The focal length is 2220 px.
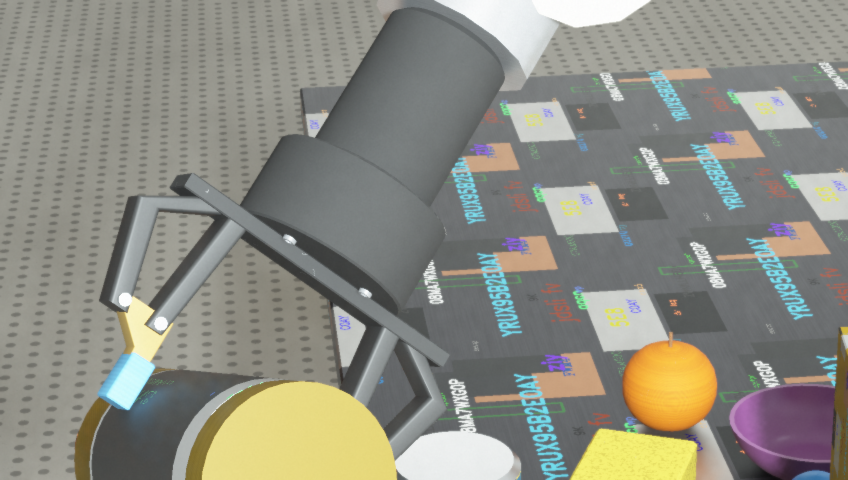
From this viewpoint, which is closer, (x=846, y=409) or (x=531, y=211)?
(x=846, y=409)

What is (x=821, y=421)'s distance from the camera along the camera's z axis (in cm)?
146.2

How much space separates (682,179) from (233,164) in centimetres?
215.2

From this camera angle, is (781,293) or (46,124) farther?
(46,124)

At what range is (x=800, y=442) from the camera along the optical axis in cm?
145.4

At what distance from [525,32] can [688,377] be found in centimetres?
69.3

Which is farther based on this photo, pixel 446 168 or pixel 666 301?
pixel 666 301

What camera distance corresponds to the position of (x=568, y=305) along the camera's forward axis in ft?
5.472

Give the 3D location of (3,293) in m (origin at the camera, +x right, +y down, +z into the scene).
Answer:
(-0.659, 0.084, 3.473)

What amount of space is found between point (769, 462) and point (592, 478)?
11.9cm

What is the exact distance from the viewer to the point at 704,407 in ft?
4.784

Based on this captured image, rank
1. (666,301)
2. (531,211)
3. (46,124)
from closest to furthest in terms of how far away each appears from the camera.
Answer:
(666,301), (531,211), (46,124)

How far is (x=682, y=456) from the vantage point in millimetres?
1375

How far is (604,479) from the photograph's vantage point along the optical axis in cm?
135.0

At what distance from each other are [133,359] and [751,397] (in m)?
0.773

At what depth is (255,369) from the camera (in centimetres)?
320.9

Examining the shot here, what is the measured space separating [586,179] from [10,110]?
2547 mm

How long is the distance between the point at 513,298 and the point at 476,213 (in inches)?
6.81

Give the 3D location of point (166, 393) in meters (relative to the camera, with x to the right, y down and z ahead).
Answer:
(-0.085, 0.051, 0.734)

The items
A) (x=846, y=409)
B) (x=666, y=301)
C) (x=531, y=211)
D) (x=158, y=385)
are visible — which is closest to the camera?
(x=158, y=385)

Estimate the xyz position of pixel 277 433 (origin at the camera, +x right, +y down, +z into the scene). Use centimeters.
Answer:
(-4.4, 5.9, 67.3)

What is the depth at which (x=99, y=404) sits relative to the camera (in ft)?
2.563

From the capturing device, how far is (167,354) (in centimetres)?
326.0
